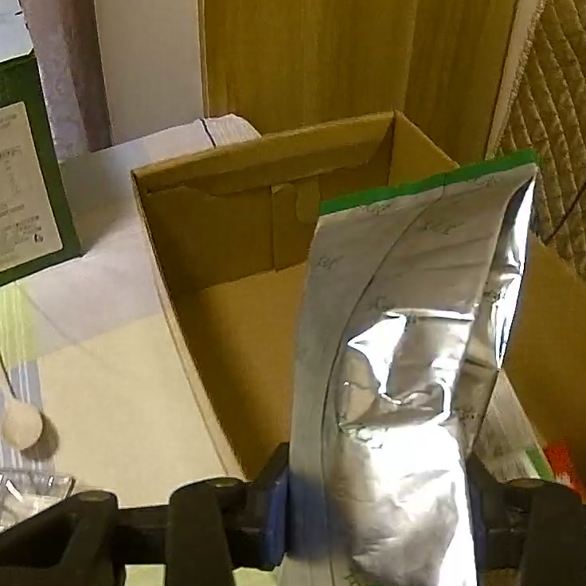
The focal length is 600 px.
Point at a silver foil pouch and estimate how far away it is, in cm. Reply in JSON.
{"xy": [412, 294], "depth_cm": 12.7}
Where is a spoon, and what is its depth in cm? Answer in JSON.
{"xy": [22, 420], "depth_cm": 36.6}
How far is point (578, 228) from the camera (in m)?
0.802
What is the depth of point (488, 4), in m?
0.799
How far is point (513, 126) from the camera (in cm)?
83.7
